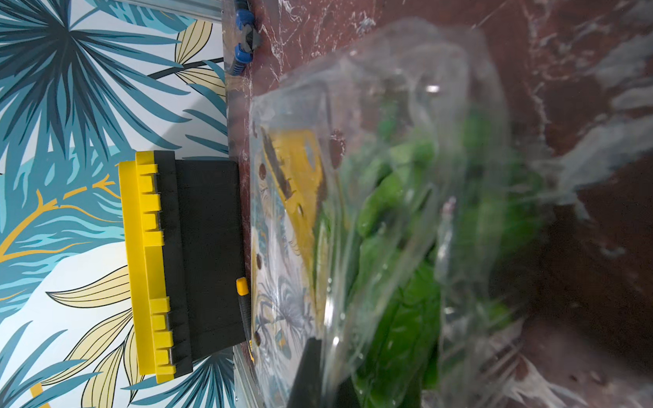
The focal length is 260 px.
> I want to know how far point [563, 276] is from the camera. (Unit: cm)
9.0 centimetres
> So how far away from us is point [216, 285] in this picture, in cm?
46.7 centimetres
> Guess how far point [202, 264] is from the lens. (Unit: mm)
451 millimetres
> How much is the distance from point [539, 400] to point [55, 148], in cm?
70.7 centimetres
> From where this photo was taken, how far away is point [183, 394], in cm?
64.0 centimetres
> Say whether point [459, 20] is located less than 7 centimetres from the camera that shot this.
no
